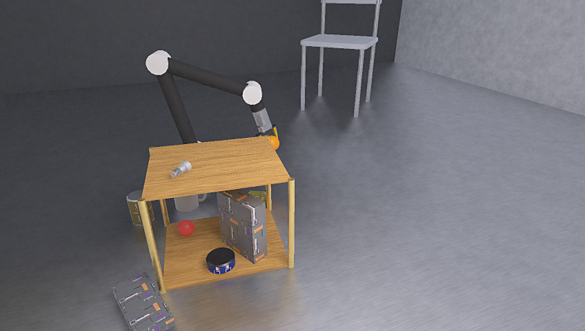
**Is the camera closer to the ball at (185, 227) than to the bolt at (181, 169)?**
No.

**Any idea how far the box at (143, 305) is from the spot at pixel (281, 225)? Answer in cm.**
51.5 centimeters.

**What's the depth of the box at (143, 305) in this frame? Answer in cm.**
86.8 centimeters.

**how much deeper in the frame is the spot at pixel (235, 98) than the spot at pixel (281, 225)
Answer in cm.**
142.5 centimeters.

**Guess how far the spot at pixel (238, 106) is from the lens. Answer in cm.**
246.8 centimeters.

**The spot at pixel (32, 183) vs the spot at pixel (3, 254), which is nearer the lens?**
The spot at pixel (3, 254).

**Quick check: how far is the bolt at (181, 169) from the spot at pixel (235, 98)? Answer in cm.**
182.9 centimeters.

